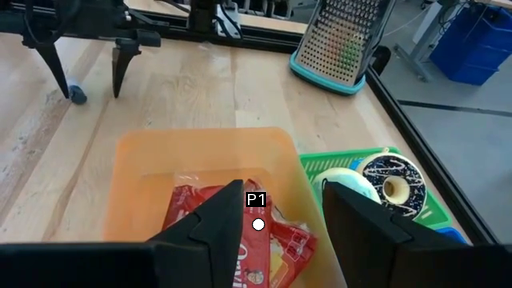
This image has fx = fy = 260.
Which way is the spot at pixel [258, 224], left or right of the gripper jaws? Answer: left
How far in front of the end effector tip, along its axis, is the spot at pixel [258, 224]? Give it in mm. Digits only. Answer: 97
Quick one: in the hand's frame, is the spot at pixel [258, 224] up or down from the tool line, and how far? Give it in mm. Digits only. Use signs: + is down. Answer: 93
